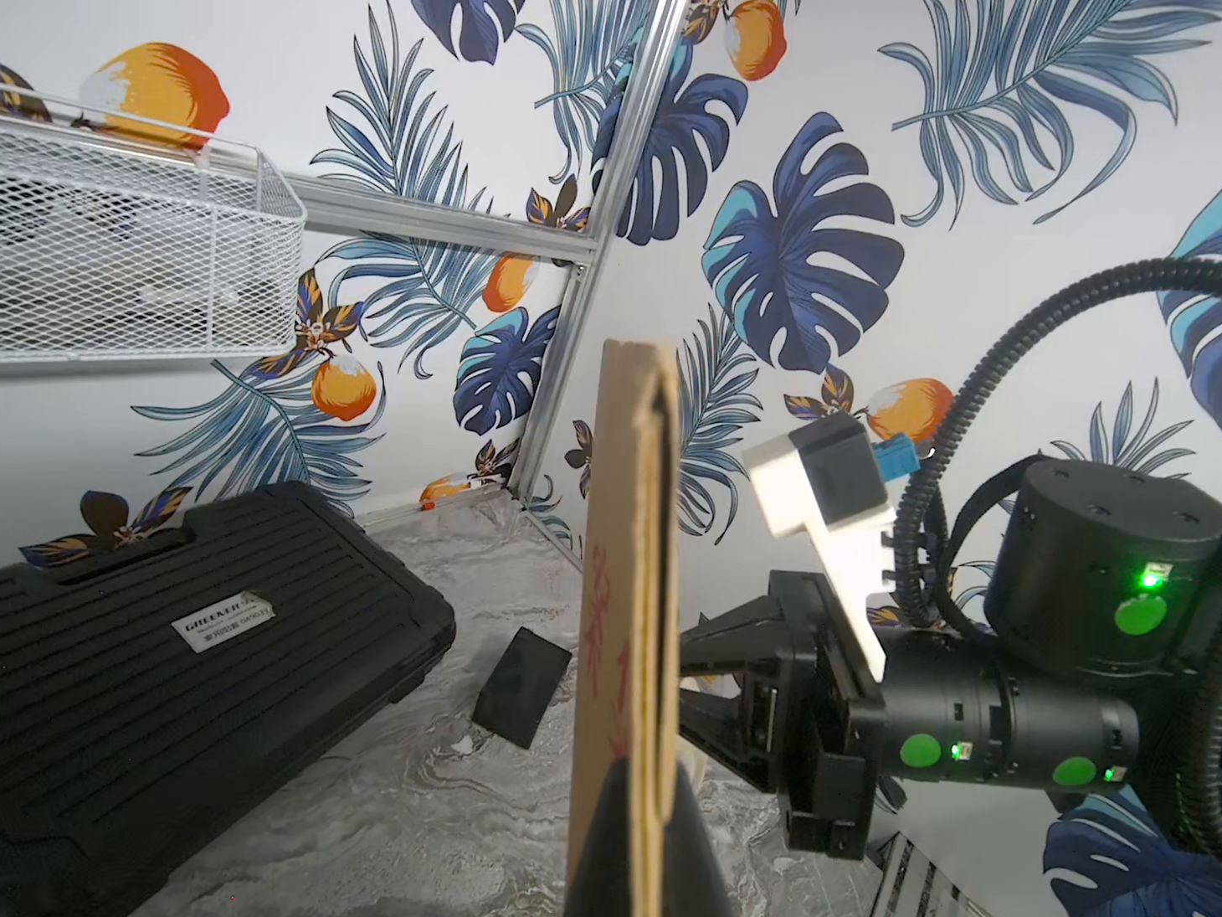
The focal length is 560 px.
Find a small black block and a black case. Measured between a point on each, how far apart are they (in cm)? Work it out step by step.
Small black block: at (521, 687), depth ≈ 59.9 cm
Black case: at (121, 679), depth ≈ 42.5 cm
Difference in the image plane ≈ 27.0 cm
Depth difference = 59.9 − 42.5 = 17.4 cm
Straight-line distance = √(difference in the image plane² + depth difference²) = √(27.0² + 17.4²) = 32.1 cm
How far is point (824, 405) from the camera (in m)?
0.67
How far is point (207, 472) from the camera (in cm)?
61.0
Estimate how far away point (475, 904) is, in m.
0.47
